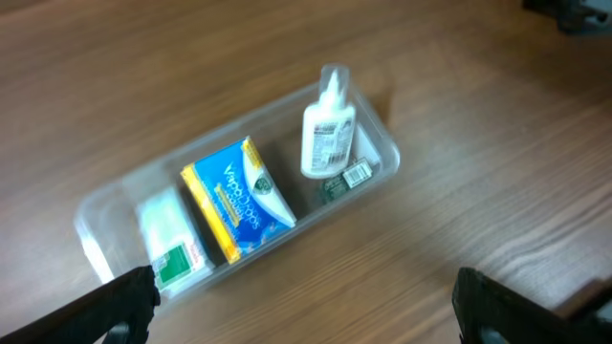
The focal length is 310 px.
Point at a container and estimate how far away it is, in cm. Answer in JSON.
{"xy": [105, 219], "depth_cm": 31.6}
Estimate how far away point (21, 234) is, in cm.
37.6
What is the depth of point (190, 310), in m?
0.38
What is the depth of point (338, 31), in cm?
48.2
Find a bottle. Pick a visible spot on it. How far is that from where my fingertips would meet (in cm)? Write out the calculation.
Where the fingertips would meet: pixel (304, 282), depth ≈ 9.5 cm
Bottle: pixel (328, 128), depth ≈ 35.3 cm
Forward = object depth - fingertip depth = 35.3 - 9.5 = 25.8 cm
Right of the fingertips ≈ 2.5 cm
Down from the fingertips ≈ -8.4 cm
Distance = √(forward² + right² + down²) = √(25.8² + 2.5² + (-8.4)²) = 27.2 cm
